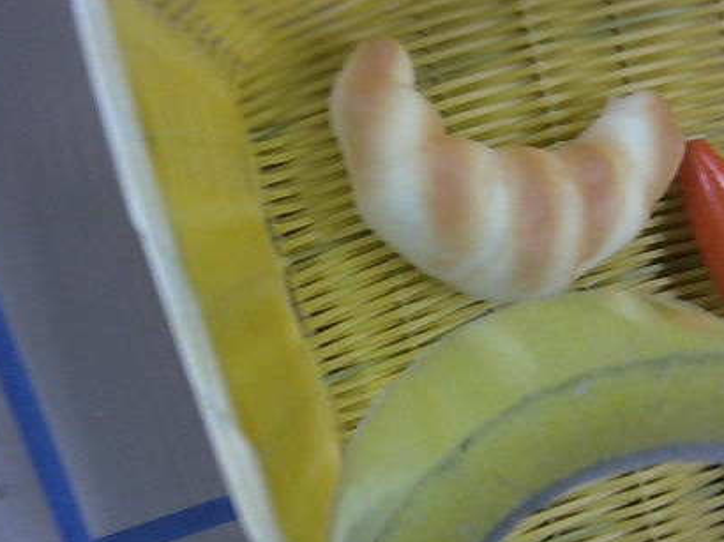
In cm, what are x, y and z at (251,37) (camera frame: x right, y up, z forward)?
(-3.6, 7.6, 26.9)

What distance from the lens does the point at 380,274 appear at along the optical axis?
28.9 cm

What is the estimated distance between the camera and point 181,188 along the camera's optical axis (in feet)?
0.751

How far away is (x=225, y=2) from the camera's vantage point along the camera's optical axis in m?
0.254

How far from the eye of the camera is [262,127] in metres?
0.278

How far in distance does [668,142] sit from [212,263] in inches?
6.04

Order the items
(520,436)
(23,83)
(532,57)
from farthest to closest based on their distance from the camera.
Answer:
1. (532,57)
2. (23,83)
3. (520,436)

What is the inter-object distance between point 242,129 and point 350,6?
0.178ft

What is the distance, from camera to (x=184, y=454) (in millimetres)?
281

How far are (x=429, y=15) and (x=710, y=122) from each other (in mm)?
110

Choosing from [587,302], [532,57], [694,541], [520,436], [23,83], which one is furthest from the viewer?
[694,541]

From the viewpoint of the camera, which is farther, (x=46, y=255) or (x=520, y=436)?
(x=46, y=255)

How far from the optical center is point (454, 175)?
0.828ft

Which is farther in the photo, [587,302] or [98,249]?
[98,249]

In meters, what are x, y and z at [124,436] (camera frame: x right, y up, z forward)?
(-0.082, -0.058, 0.277)

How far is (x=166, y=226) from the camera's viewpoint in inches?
8.60

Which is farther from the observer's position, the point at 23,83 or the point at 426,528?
the point at 23,83

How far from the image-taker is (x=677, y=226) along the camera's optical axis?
1.008 ft

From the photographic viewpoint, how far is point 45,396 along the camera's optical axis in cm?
27.2

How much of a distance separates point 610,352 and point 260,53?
181 millimetres

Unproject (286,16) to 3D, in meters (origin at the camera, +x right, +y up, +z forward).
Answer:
(-0.025, 0.083, 0.270)

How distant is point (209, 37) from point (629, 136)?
0.455ft

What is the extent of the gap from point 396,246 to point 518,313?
0.109m
